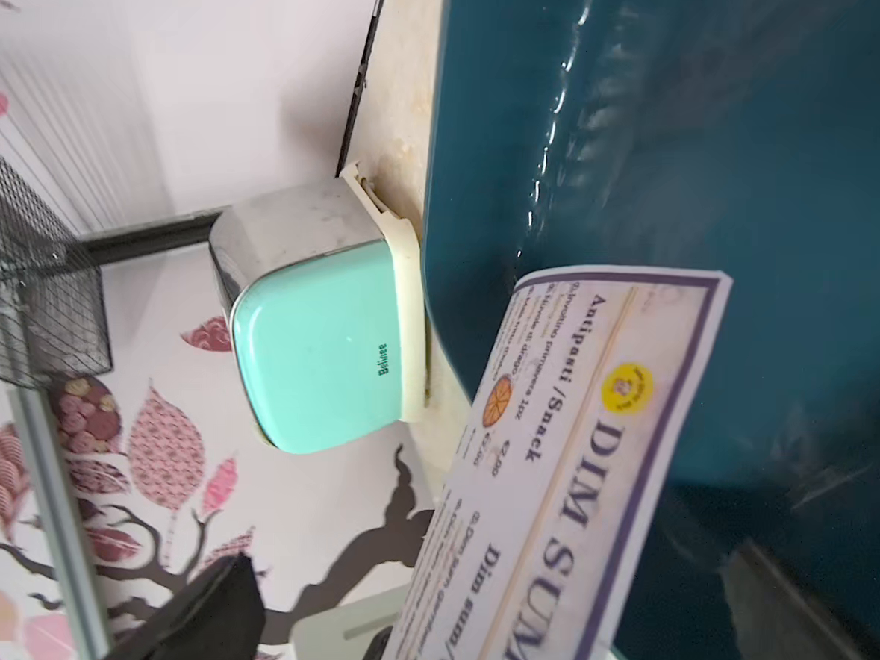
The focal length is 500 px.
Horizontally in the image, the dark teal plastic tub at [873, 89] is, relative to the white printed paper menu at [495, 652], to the right.
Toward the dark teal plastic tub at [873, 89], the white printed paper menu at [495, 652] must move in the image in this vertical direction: up.
